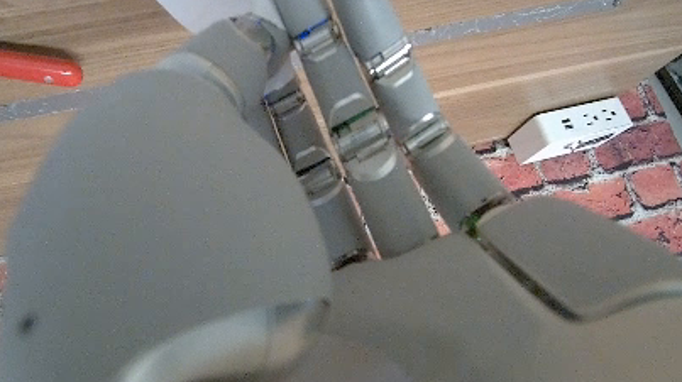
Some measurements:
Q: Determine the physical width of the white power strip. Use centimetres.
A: 5.9
